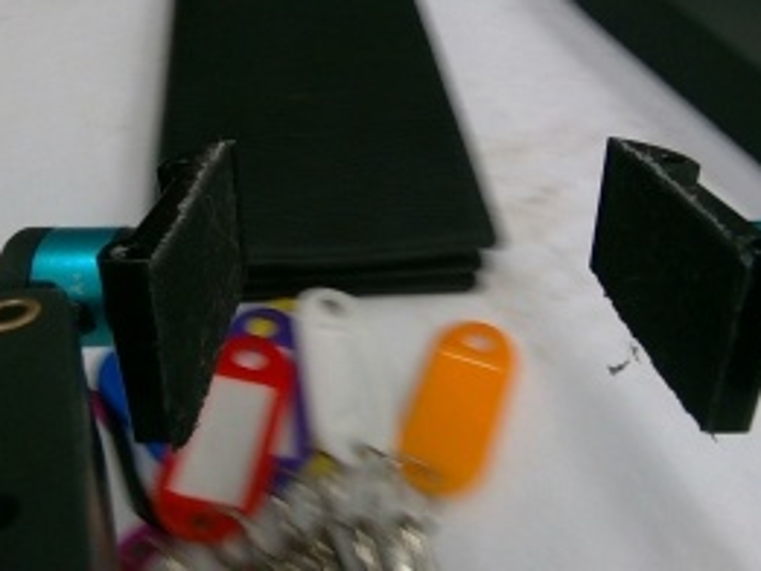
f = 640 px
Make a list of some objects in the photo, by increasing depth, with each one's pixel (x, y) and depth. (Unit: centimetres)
- red key tag: [225, 467], 12.9 cm
- purple key tag: [290, 450], 13.6 cm
- orange key tag: [450, 426], 14.8 cm

